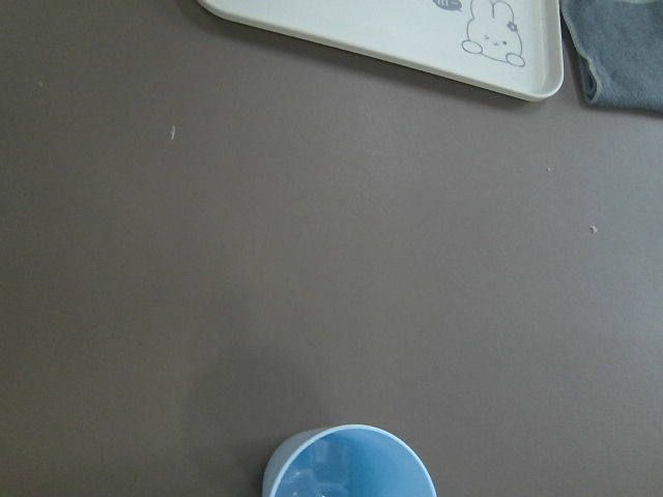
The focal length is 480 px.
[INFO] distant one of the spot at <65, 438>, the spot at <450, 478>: spot at <450, 478>
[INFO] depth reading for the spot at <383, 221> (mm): 333
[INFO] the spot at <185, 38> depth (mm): 325
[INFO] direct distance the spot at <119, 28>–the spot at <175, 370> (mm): 223
